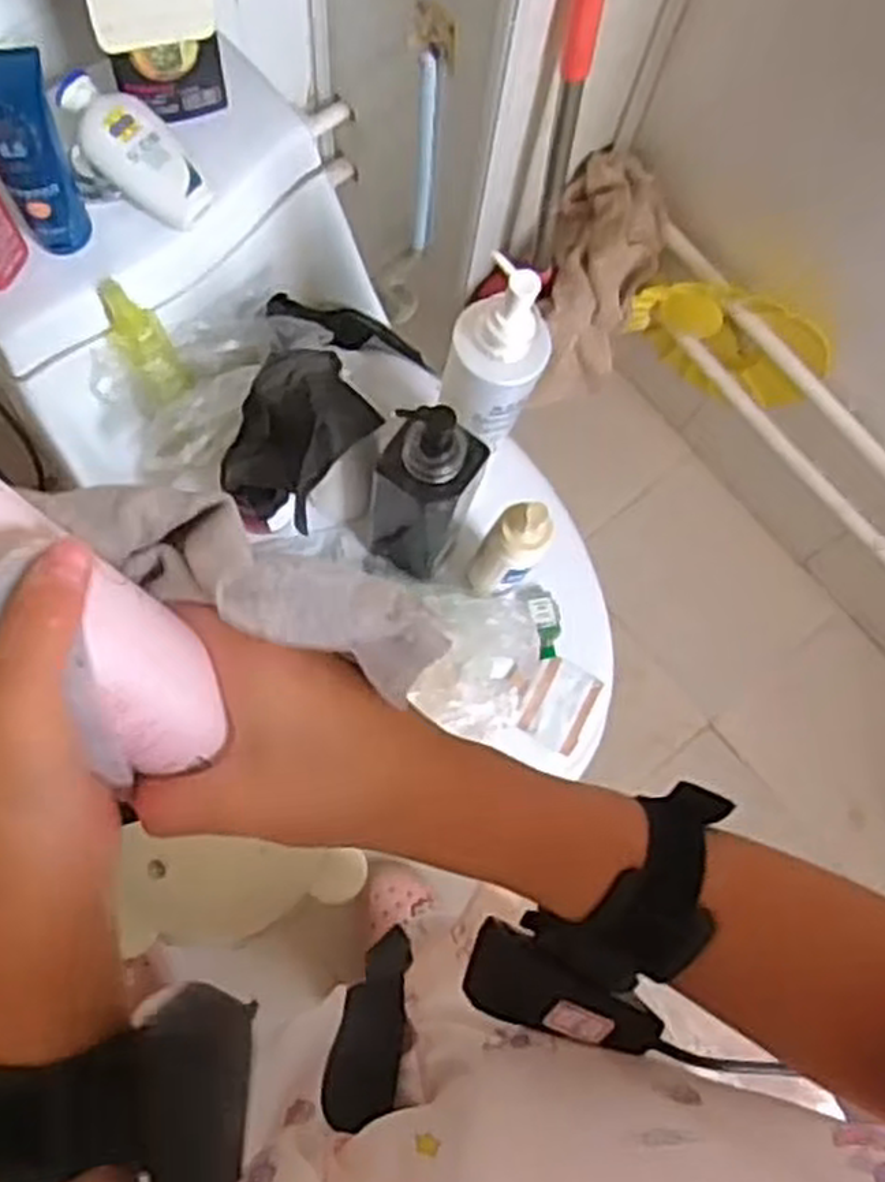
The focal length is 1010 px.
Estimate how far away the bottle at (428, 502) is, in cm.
82.3
